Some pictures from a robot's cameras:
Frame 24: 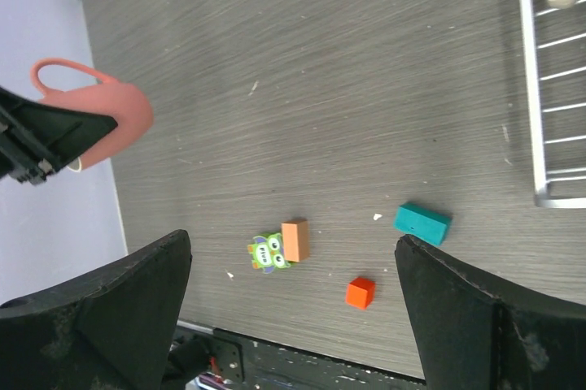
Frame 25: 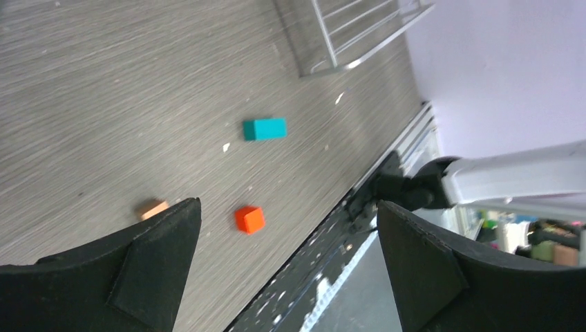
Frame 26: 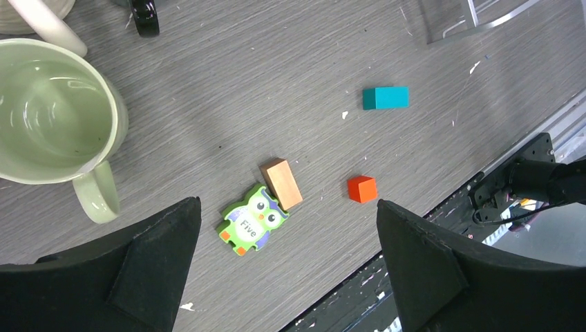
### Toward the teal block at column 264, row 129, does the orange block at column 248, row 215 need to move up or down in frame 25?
up

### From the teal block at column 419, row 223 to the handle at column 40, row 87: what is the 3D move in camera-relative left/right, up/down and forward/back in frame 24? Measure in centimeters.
left: 38.9, up: 14.1 and forward: 1.2

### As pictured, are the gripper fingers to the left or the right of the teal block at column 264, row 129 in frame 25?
right

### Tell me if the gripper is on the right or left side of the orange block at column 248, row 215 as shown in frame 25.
right

